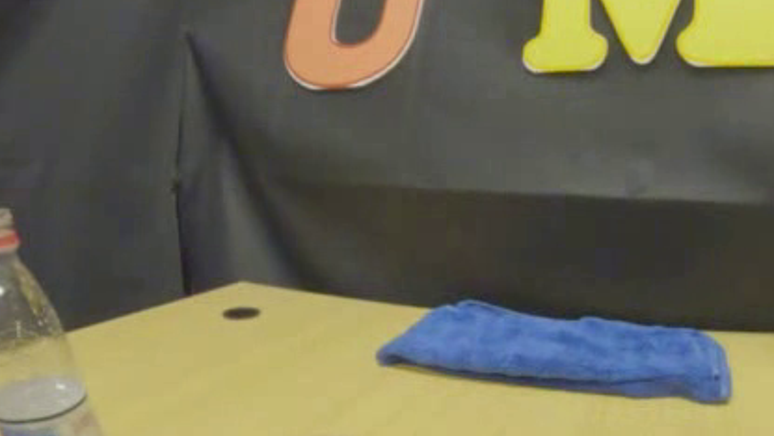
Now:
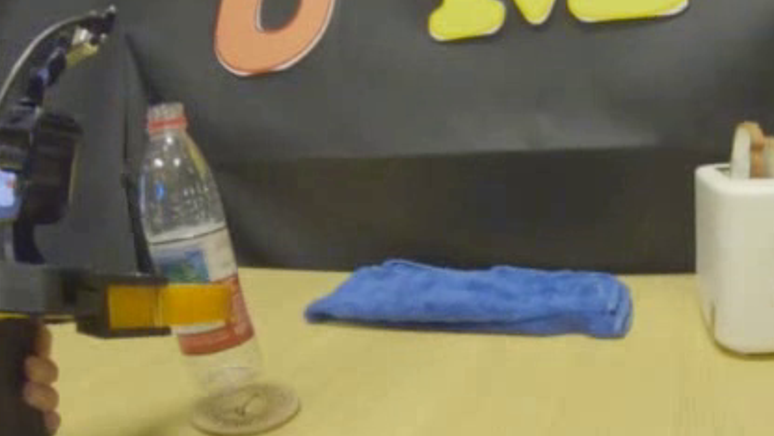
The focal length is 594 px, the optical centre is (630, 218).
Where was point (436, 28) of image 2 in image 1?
[531, 59]
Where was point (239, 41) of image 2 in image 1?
[311, 53]
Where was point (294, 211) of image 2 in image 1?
[361, 237]
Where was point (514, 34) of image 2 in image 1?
[616, 72]
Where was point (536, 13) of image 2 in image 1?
[642, 52]
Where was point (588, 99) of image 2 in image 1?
[694, 147]
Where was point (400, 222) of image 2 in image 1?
[479, 260]
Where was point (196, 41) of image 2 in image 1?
[264, 48]
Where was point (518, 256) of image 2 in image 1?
[603, 304]
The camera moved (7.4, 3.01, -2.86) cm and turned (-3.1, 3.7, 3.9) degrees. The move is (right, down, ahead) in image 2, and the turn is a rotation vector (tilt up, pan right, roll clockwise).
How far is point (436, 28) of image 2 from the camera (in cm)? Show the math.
Match in image 1: (531, 59)
Lens distortion: too large to triangulate
Depth: about 75.0 cm
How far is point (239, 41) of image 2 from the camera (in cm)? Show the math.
Match in image 1: (311, 53)
Lens distortion: too large to triangulate
Depth: about 80.7 cm
